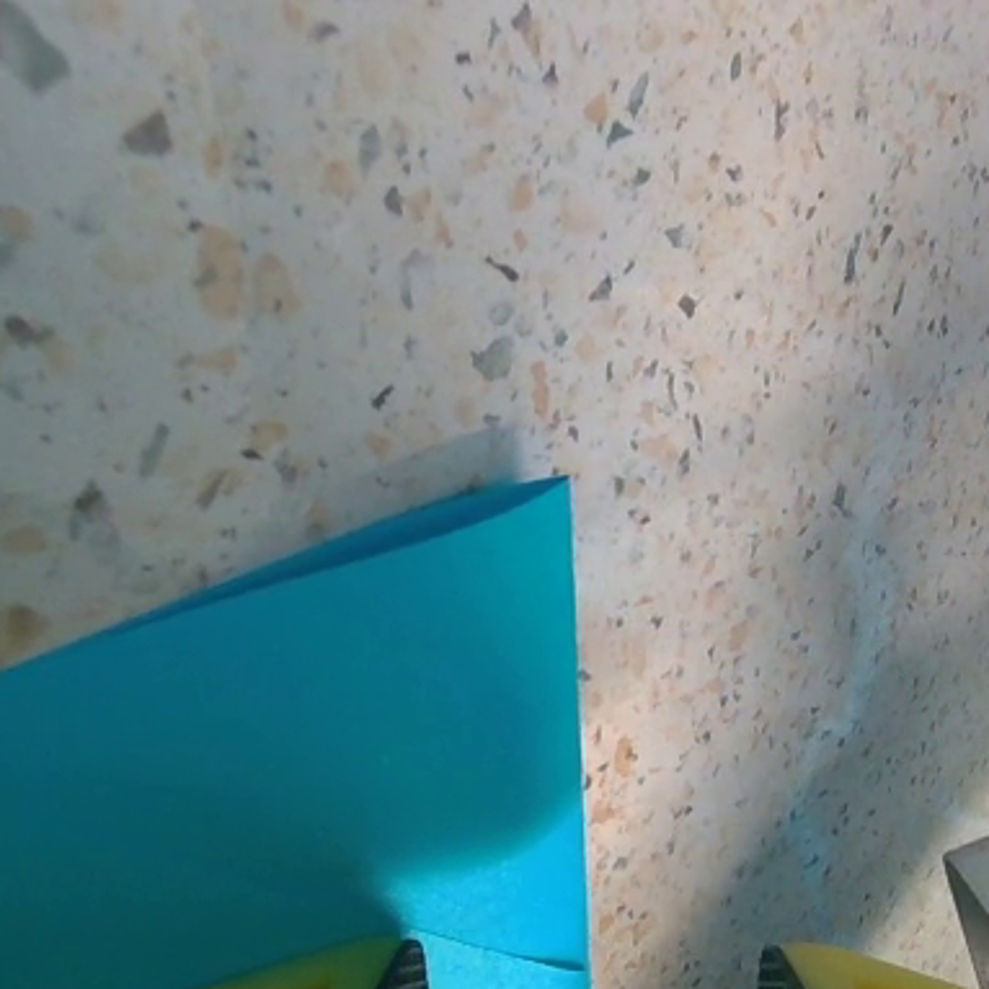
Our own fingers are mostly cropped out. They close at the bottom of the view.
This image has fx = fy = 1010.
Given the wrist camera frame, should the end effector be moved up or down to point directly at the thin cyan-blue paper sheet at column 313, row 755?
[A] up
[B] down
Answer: A
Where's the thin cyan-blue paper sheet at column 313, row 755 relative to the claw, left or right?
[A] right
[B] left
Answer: B
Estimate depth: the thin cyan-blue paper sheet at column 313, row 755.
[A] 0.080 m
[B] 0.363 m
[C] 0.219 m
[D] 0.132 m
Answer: A
